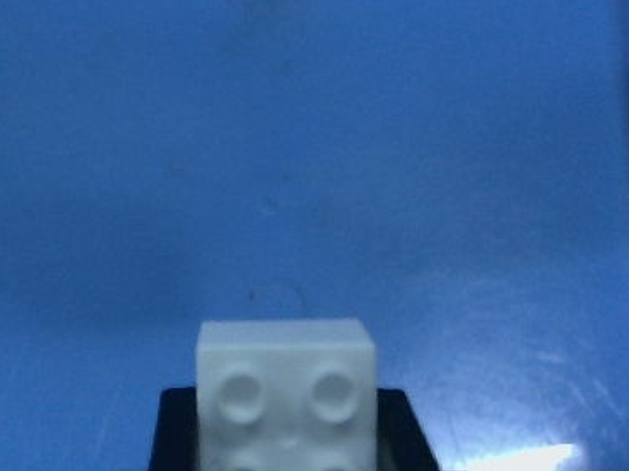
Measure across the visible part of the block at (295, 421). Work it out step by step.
True size ≈ 3.1 cm
Opposite edges: (199, 421), (375, 421)
Size in pixels = 375 - 199 = 176 px
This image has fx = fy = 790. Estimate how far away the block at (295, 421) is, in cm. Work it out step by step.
Depth = focal length · true size / size in pixels = 790 · 3.1 / 176 = 13.9 cm
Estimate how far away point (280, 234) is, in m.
0.227
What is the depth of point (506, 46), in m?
0.235
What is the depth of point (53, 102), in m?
0.230
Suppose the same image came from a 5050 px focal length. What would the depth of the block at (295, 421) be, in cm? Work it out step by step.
Depth = focal length · true size / size in pixels = 5050 · 3.1 / 176 = 88.9 cm
